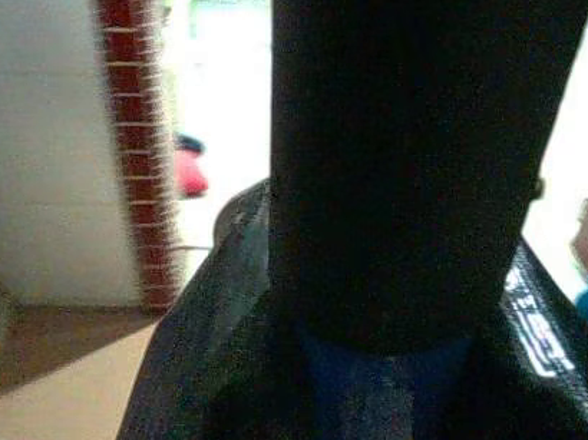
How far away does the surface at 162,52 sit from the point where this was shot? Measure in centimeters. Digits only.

83.9

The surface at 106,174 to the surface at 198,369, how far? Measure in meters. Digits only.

0.898

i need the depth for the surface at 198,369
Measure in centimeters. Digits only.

5.9

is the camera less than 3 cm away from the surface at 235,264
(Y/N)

N

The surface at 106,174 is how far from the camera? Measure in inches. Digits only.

35.7

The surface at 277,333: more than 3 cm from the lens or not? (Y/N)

Y

